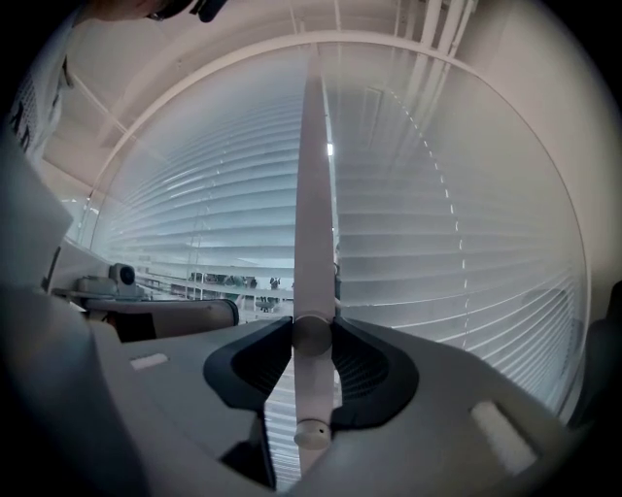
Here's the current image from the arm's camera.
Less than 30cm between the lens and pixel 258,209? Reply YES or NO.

YES.

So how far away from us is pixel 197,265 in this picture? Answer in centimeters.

17.7cm.

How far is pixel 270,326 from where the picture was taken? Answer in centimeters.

8.3cm.

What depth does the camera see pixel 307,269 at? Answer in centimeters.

11.1cm.

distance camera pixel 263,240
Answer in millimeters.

173mm.

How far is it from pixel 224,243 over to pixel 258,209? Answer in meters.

0.064m.

